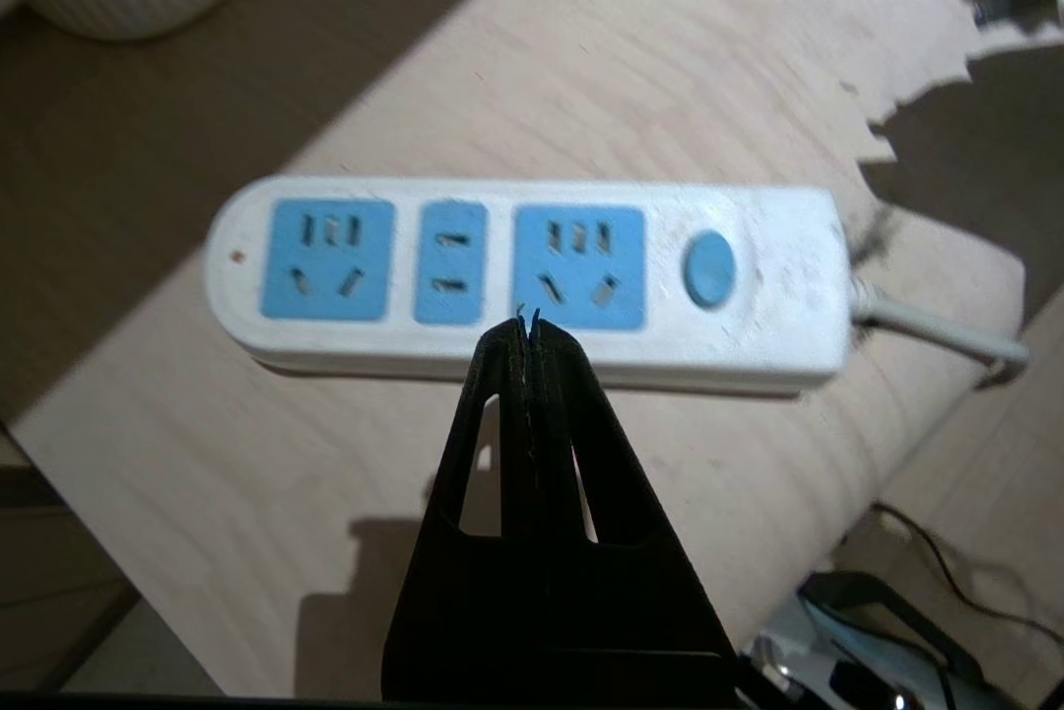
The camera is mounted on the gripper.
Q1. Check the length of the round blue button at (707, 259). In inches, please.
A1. 0.9

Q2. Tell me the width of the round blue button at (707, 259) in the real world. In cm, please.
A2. 1.4

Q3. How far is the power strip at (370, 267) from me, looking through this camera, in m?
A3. 0.188

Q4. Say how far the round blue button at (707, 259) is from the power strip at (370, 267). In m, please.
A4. 0.094

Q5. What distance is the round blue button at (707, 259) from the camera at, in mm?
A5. 174

